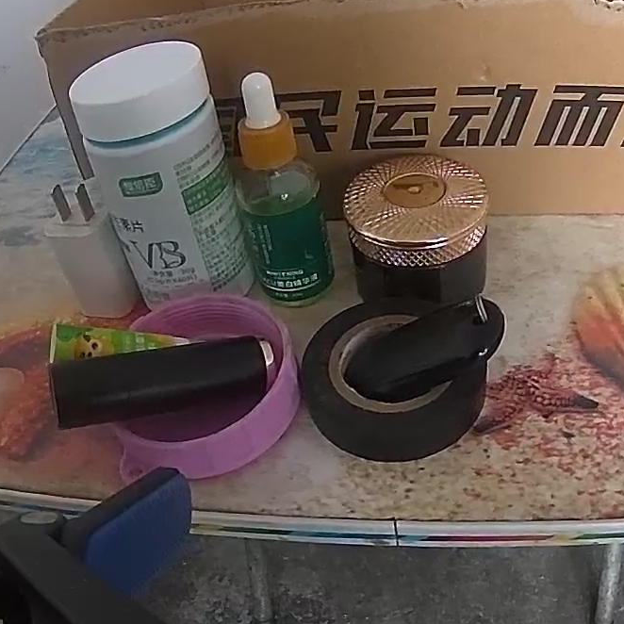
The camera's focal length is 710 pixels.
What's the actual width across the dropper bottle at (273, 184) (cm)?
3.1 centimetres
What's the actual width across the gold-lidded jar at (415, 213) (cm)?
5.1 centimetres
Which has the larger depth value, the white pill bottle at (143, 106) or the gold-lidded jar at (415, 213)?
The gold-lidded jar
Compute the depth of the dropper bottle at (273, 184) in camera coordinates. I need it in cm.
25.2 centimetres
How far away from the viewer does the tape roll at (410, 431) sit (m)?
0.226 metres
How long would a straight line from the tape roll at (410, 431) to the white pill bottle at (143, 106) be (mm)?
140 millimetres
